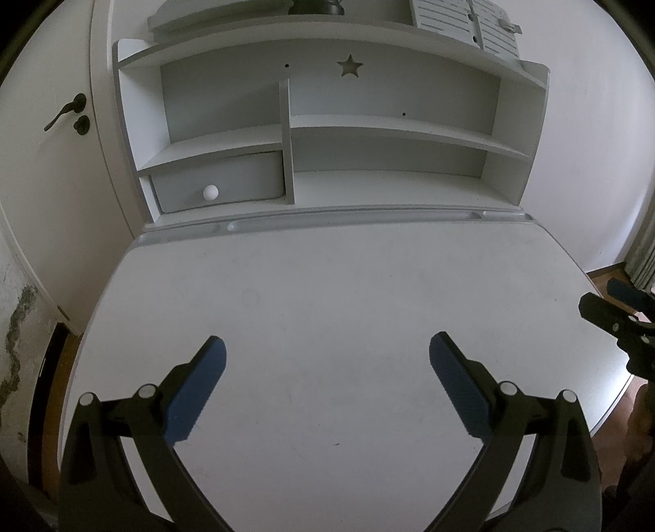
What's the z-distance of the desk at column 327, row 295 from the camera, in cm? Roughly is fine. 25 centimeters
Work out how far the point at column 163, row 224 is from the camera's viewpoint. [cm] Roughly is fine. 35 centimeters
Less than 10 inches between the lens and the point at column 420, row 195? No
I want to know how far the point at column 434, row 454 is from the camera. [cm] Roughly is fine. 14 centimeters
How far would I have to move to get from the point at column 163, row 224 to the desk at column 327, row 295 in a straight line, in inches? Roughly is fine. 12 inches
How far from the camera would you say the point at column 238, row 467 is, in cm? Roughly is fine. 13 centimeters
